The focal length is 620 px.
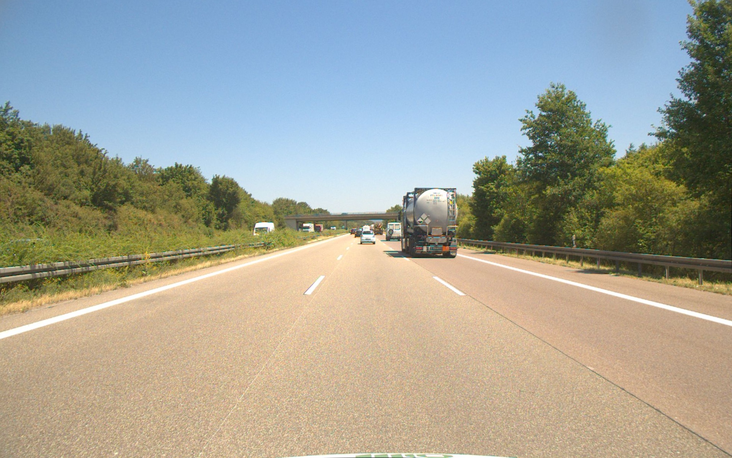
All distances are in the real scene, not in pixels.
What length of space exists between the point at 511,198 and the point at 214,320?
44984 millimetres

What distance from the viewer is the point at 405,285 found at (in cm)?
1715

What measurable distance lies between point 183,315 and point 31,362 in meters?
4.03

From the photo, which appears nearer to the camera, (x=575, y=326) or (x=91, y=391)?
(x=91, y=391)

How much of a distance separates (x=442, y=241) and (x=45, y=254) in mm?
23474

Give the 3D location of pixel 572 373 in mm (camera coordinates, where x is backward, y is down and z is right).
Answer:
(-6729, 1545, 2196)

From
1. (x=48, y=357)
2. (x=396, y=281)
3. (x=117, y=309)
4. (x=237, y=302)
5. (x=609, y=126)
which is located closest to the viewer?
(x=48, y=357)

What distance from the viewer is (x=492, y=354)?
7746 mm

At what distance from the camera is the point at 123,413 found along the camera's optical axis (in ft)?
16.9

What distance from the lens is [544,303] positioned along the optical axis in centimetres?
1289

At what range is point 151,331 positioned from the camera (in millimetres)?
9323

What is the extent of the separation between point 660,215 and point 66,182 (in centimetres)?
6341

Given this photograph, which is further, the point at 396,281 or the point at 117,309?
the point at 396,281

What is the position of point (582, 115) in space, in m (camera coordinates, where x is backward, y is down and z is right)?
(-42.24, -7.15, 14.47)

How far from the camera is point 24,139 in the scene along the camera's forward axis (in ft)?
201

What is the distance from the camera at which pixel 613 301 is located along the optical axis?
13.5m

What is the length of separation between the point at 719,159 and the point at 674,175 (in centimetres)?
213

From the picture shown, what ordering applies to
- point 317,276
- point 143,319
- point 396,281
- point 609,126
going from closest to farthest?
point 143,319
point 396,281
point 317,276
point 609,126

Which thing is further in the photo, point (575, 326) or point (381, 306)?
point (381, 306)

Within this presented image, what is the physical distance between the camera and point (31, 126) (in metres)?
65.2

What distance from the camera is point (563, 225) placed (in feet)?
130

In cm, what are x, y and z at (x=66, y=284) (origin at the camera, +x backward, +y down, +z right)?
(-1582, 144, -786)

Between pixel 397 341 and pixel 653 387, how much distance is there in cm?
351
